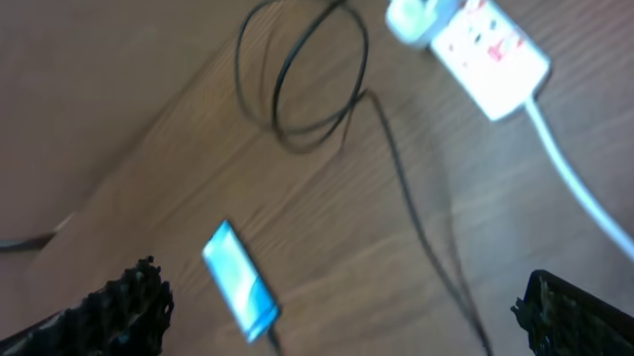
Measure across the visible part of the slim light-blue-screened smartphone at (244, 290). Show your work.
Real span ≈ 15.8 cm
Opposite edges: (214, 234), (266, 330)
Apparent span = √((266 - 214)² + (330 - 234)²) = 109 px
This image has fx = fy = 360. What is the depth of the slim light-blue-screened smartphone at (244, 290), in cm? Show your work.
Depth = focal length × real span / apparent span = 360 × 15.8 / 109 = 52.2 cm
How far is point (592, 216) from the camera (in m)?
0.30
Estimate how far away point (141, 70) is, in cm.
53.4
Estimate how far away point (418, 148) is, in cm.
38.4
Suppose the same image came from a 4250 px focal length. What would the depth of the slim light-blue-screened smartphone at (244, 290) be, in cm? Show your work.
Depth = focal length × real span / apparent span = 4250 × 15.8 / 109 = 616.1 cm
